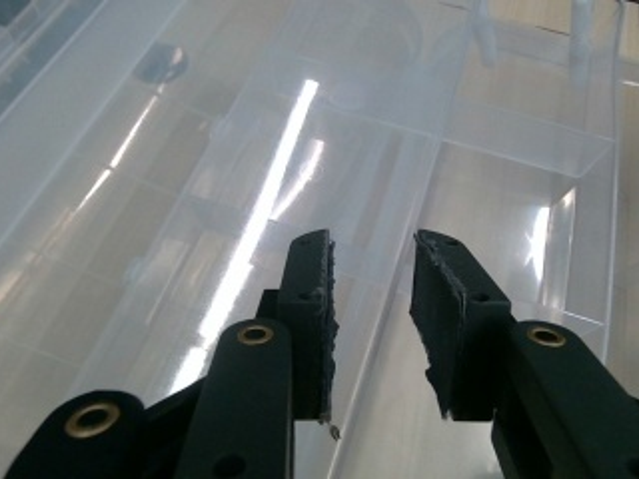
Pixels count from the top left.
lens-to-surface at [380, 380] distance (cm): 27.8
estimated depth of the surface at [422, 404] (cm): 27.2
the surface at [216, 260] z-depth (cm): 31.4
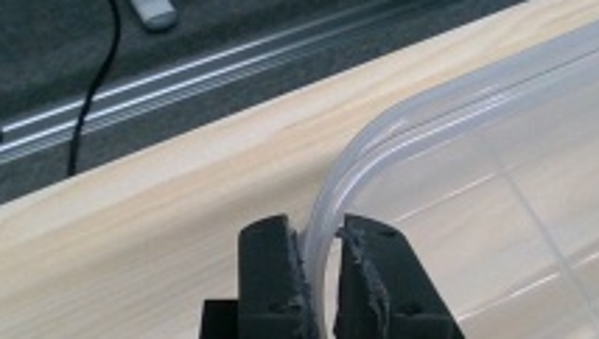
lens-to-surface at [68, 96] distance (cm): 117.2
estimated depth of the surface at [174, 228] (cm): 25.2
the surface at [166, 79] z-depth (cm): 121.7
